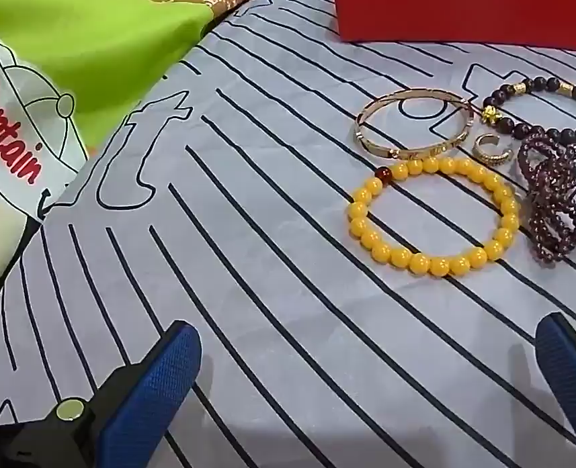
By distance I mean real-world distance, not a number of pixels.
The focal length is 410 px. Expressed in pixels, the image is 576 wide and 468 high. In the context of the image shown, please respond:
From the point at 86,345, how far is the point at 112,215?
0.068 meters

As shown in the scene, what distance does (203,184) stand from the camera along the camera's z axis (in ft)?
0.631

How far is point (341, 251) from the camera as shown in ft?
0.513

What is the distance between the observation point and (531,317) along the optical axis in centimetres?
12.2

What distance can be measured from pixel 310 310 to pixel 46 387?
0.116 m

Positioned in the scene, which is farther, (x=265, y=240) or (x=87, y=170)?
(x=87, y=170)

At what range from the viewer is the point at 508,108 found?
7.26 inches

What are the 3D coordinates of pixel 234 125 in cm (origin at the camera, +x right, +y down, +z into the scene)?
(-3.0, -5.7, 21.5)

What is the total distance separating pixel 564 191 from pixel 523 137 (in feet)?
0.129

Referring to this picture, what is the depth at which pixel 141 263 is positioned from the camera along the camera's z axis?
171 millimetres

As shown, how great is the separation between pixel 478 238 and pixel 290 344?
8.1 centimetres

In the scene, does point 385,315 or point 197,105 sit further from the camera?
point 197,105

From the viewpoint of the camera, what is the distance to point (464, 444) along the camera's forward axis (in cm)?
10.4

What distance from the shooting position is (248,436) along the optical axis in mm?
121

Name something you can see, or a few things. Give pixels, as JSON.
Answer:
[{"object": "yellow bead bracelet", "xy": [433, 218]}]

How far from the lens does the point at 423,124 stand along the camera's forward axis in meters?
0.189

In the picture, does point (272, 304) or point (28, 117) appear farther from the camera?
point (28, 117)

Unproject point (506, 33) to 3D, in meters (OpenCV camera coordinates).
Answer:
(0.134, -0.127, 0.212)
